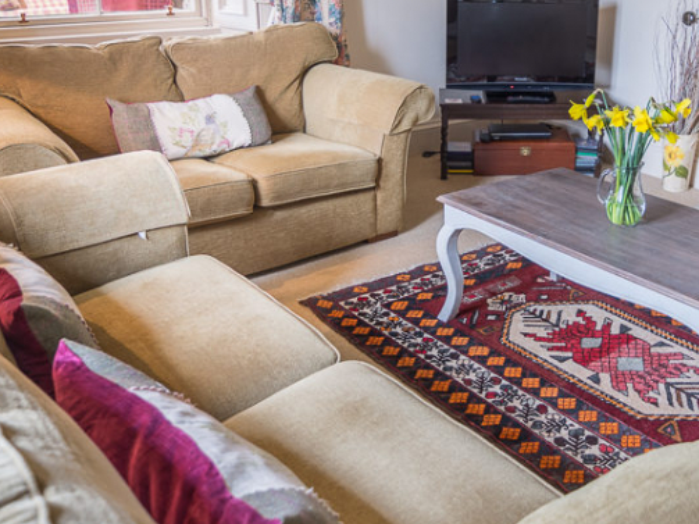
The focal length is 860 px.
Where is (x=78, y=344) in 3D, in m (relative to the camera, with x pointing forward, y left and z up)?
(1.53, 0.42, -0.13)

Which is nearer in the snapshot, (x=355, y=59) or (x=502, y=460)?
(x=502, y=460)

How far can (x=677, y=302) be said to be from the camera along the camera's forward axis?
82.4 inches

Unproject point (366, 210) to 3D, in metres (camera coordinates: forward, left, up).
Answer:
(3.68, -0.08, 0.22)

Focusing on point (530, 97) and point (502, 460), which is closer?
point (502, 460)

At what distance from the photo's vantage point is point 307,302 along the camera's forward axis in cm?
326

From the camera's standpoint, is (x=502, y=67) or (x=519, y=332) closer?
(x=519, y=332)

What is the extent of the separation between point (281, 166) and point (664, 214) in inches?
59.6

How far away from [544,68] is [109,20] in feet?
7.16

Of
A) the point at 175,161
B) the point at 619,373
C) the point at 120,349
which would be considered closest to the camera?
the point at 120,349

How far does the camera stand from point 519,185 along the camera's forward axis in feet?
9.73

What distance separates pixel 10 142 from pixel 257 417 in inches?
65.6

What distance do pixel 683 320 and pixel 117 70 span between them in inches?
100

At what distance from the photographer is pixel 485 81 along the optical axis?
15.2ft

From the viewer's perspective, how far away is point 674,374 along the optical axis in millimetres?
2601

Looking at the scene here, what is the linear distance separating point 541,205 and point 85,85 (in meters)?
1.92

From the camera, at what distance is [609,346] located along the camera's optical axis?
2803 mm

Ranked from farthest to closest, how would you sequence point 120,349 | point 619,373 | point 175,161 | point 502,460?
1. point 175,161
2. point 619,373
3. point 120,349
4. point 502,460

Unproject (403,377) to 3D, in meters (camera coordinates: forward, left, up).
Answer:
(2.70, -0.18, -0.35)

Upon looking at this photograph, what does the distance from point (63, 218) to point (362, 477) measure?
4.06 feet

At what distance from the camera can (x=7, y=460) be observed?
2.81 feet

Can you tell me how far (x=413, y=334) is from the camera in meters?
2.96

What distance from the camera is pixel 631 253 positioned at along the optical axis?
233 centimetres
